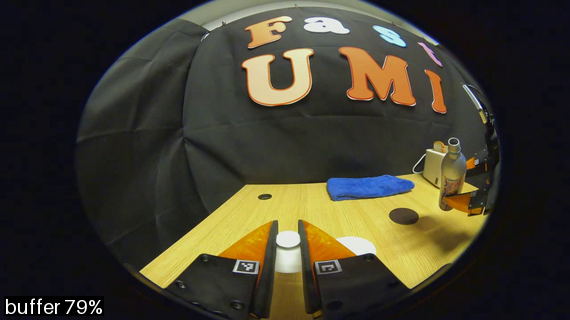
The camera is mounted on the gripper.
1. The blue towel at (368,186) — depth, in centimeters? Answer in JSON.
{"answer_cm": 46.2}
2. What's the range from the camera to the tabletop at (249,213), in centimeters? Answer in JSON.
{"answer_cm": 41.3}
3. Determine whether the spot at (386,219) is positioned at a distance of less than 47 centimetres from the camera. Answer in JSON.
{"answer": true}
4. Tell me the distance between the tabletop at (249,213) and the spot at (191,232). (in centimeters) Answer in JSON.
{"answer_cm": 20.2}
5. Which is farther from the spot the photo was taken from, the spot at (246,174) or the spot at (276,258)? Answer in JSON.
{"answer": "spot at (246,174)"}
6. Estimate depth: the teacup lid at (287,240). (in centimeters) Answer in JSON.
{"answer_cm": 10.2}
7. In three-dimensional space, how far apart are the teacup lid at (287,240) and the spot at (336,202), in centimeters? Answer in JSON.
{"answer_cm": 39.7}
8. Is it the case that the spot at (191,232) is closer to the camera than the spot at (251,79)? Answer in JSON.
{"answer": true}
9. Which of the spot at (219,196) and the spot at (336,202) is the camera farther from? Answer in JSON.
{"answer": "spot at (219,196)"}
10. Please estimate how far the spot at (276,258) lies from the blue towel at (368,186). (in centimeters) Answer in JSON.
{"answer_cm": 50.1}
